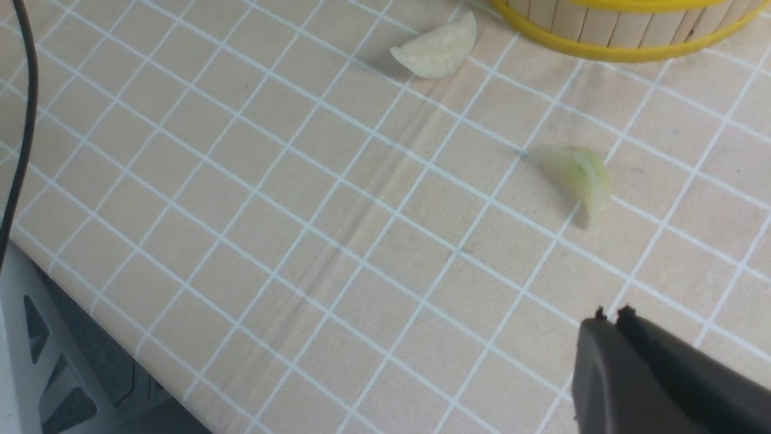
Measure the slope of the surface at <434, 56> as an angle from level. 32°
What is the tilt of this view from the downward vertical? 20°
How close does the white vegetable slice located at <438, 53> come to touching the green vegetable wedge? 3.0 in
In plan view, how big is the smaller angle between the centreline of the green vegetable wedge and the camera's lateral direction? 56°
